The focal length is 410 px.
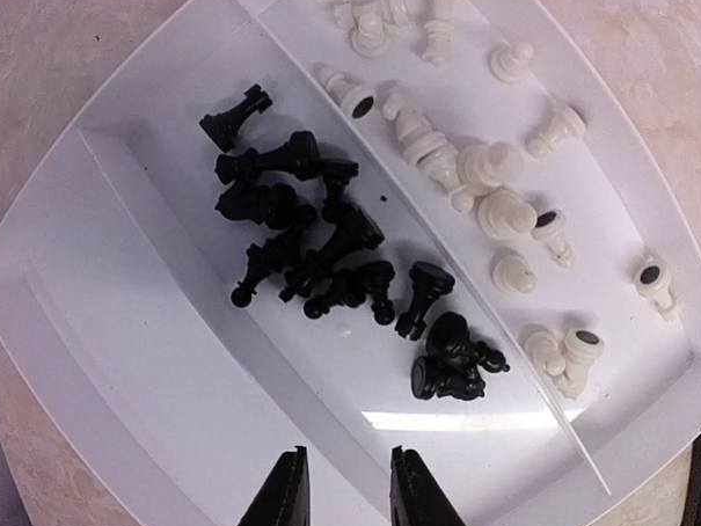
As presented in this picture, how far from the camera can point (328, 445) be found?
5.86 inches

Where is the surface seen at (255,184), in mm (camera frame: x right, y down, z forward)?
(-38, -31, 158)

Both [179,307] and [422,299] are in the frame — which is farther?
[179,307]

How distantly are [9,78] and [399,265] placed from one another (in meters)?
0.248

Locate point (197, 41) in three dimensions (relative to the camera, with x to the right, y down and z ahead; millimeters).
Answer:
(-63, -92, 144)

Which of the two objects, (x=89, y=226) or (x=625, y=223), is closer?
(x=625, y=223)

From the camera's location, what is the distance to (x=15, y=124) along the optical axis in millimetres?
169

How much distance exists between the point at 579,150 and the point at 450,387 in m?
0.111

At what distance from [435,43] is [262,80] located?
0.071 meters

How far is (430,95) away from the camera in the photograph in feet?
0.493

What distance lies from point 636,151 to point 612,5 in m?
0.087

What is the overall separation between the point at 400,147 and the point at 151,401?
0.541 feet

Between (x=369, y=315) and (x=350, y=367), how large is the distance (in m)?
0.024

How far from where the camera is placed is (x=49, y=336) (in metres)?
0.176

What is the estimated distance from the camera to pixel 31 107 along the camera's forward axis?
0.167m

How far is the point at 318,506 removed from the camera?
6.93 inches

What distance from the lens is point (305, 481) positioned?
88 millimetres

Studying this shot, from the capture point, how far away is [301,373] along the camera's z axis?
0.169m

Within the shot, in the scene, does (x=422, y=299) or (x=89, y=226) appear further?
(x=89, y=226)

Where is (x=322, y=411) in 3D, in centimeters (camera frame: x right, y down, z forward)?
(-1.2, 6.2, 16.4)

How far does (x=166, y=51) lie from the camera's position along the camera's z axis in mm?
135
